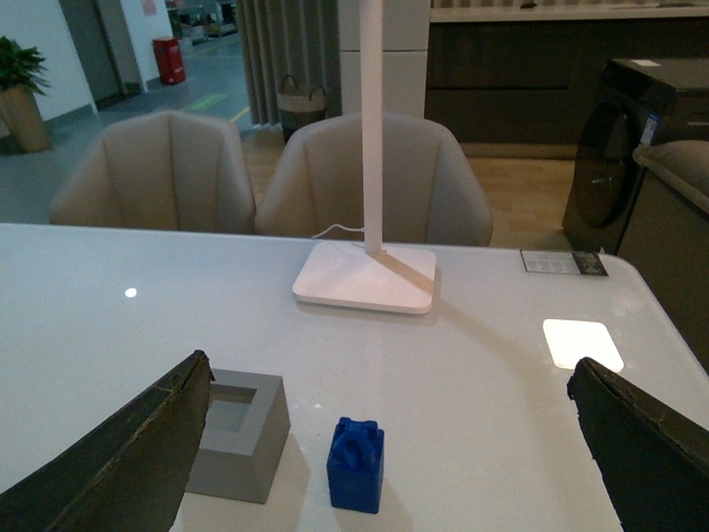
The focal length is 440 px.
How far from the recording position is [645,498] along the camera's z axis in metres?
0.078

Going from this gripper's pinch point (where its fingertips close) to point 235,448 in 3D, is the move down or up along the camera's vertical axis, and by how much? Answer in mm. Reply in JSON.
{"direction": "down", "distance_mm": 128}

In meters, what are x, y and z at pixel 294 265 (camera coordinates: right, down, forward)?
(-0.109, -0.010, 0.791)

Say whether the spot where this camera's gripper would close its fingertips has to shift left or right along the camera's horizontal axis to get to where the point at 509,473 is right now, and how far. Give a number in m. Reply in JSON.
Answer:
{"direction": "right", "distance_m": 0.148}

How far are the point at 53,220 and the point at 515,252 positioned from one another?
971 millimetres

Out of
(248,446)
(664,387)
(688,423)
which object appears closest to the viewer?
(688,423)

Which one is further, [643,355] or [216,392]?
[643,355]

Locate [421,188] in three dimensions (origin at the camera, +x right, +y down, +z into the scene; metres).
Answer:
(0.144, -0.178, 0.952)

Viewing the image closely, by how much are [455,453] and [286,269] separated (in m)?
0.438

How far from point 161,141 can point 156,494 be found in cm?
108.6

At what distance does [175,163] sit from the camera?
103.0 cm

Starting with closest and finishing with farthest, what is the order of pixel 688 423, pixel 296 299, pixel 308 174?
pixel 688 423
pixel 296 299
pixel 308 174

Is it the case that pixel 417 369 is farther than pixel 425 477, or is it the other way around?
pixel 417 369

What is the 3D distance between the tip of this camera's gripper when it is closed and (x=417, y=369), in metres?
0.484

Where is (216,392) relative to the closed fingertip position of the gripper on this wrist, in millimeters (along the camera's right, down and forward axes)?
(-145, 98, 337)

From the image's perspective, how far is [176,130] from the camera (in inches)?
40.02

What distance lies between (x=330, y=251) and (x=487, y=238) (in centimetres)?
33.7

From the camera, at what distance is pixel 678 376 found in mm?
552

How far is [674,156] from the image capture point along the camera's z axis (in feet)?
4.411

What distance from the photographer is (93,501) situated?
0.202ft

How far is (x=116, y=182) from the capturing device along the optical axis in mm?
1019

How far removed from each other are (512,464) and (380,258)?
389 mm

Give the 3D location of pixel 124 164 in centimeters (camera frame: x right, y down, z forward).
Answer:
(-53.2, -24.7, 101.3)

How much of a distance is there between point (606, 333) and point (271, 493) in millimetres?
498

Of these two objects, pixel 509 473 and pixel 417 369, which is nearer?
pixel 509 473

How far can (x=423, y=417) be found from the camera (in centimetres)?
50.0

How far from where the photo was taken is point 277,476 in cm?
43.8
